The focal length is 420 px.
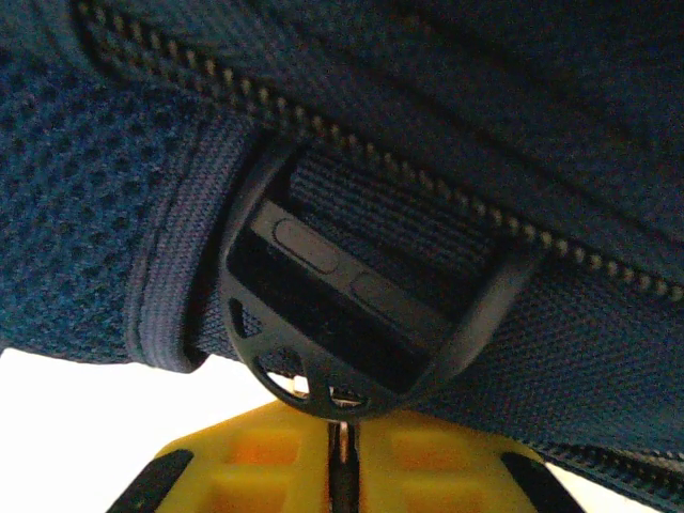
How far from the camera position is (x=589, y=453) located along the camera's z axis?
0.078 metres

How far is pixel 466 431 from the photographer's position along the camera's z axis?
7.0 cm

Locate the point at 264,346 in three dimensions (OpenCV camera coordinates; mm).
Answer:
(-11, 13, 61)

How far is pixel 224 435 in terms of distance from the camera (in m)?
0.069

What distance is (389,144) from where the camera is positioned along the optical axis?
1.91 inches

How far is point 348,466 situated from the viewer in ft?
0.248

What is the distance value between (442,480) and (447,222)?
0.118 feet

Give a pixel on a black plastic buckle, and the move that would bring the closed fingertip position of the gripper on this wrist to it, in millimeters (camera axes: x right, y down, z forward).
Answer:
(353, 310), offset (0, -26, -36)

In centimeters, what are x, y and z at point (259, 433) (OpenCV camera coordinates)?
(-1.4, 3.0, 7.1)

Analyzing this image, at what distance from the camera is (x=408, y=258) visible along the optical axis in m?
0.055

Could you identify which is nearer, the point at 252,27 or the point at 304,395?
the point at 252,27

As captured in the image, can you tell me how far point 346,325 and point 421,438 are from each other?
2.7cm

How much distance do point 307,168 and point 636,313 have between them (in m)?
0.044

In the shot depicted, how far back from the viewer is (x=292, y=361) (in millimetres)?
66

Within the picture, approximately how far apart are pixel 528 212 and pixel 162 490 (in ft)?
0.191

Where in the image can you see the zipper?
[428,182]

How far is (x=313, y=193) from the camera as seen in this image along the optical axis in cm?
5.5
